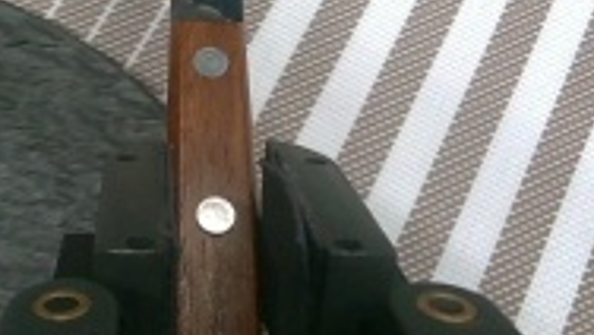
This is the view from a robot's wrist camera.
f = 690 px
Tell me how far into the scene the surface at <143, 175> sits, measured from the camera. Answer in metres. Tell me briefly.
The surface at <143, 175> is at a depth of 0.093 m.
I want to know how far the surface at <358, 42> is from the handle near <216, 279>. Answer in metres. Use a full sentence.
The straight-line distance between the surface at <358, 42> and the handle near <216, 279> is 0.114 m.
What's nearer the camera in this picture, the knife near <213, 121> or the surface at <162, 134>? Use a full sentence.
Comparing the knife near <213, 121> with the surface at <162, 134>, the nearer to the camera is the knife near <213, 121>.
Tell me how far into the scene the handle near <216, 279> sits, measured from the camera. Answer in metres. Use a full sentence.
The handle near <216, 279> lies at roughly 0.092 m from the camera.
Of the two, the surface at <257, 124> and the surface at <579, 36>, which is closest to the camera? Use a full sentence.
Looking at the surface at <257, 124> and the surface at <579, 36>, what sits nearer the lens is the surface at <257, 124>.
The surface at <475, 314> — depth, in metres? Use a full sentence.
The surface at <475, 314> appears at a camera distance of 0.076 m.
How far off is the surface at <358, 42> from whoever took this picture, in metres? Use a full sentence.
The distance from the camera to the surface at <358, 42> is 0.192 m.
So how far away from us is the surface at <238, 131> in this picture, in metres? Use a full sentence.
The distance from the camera to the surface at <238, 131> is 0.106 m.
